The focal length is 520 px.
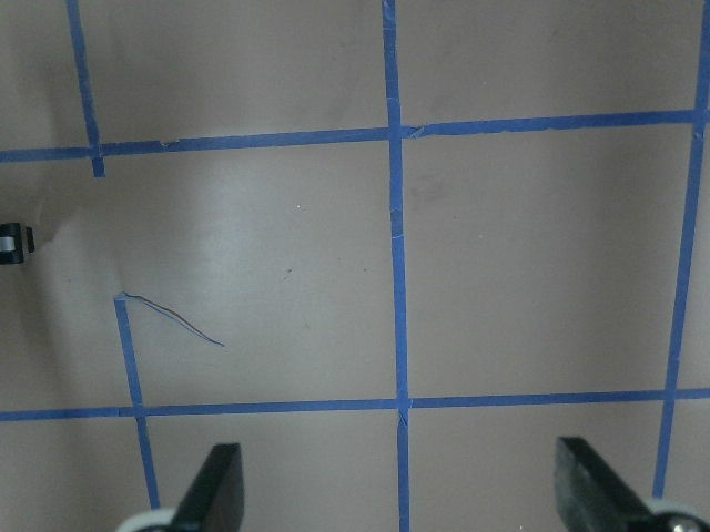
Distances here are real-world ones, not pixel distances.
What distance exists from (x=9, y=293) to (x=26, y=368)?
0.240 feet

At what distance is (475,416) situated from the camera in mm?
472

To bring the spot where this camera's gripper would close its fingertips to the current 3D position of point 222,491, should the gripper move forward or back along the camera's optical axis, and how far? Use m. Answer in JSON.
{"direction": "back", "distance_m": 0.036}

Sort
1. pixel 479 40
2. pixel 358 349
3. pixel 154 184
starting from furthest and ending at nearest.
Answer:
pixel 358 349
pixel 154 184
pixel 479 40

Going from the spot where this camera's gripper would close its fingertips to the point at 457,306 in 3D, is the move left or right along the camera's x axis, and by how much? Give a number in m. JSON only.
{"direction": "right", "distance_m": 0.075}

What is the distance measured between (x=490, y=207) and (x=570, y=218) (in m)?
0.066

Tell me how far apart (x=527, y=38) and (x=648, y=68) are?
0.096 m

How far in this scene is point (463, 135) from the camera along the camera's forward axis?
41.0 centimetres

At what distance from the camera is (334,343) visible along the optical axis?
459mm

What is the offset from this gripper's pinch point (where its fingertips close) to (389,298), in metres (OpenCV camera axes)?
(0.016, -0.029, 0.286)

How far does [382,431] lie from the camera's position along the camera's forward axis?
1.571ft

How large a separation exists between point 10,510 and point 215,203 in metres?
0.389

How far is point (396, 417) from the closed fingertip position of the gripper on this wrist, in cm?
32.6

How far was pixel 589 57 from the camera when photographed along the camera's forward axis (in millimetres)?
393

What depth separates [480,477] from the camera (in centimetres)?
48.8

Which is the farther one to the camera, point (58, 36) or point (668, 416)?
point (668, 416)

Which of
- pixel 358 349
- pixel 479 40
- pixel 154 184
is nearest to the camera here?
pixel 479 40

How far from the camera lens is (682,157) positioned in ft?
1.341

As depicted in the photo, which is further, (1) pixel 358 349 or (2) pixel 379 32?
(1) pixel 358 349

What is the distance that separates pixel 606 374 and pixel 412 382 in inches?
6.76

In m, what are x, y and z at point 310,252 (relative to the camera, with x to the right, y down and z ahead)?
(-0.040, -0.012, 0.438)

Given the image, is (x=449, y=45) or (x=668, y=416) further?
(x=668, y=416)

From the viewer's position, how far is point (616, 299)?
1.443 ft

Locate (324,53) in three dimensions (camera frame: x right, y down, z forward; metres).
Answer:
(-0.025, -0.164, 0.398)

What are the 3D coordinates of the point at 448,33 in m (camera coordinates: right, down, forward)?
(0.069, -0.177, 0.392)

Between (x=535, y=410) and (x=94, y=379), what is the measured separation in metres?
0.404

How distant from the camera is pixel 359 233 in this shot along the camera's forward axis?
43.3cm
